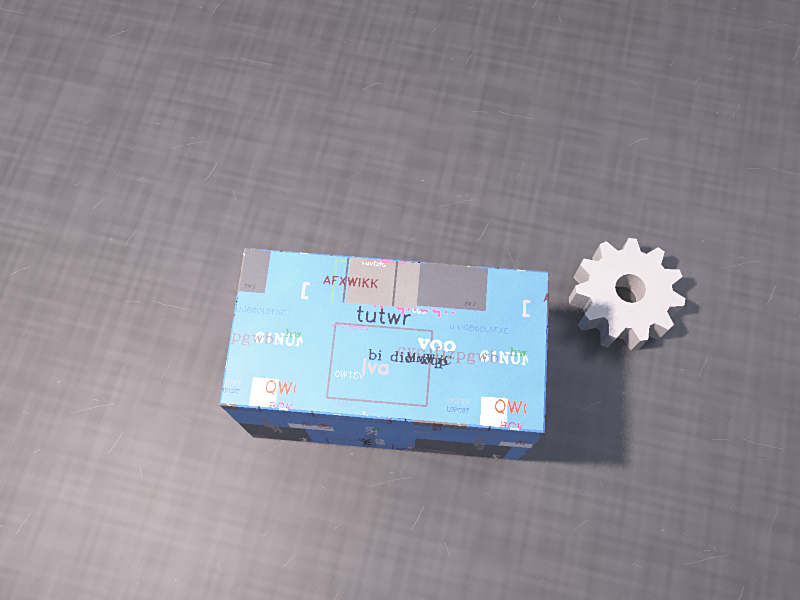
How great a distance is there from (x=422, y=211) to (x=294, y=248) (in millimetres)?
70

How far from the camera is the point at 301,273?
0.35 meters

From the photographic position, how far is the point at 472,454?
1.292ft

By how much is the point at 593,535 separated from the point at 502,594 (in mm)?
51

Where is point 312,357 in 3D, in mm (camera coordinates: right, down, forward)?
(-35, 23, 335)

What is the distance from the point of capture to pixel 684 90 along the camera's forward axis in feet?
1.52

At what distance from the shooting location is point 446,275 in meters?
0.35

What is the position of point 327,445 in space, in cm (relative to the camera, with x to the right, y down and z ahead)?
(-3.5, 7.0, 40.2)

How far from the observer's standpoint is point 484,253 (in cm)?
43.4

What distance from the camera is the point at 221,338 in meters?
0.42

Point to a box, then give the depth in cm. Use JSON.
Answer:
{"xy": [389, 354], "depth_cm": 33.5}

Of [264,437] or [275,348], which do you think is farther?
[264,437]

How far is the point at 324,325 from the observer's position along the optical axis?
1.114 ft

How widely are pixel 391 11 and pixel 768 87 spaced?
218mm

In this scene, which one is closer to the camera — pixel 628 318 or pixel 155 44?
pixel 628 318

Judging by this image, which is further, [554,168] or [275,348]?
[554,168]

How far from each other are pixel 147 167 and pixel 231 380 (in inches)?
6.80

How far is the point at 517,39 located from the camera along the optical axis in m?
0.48
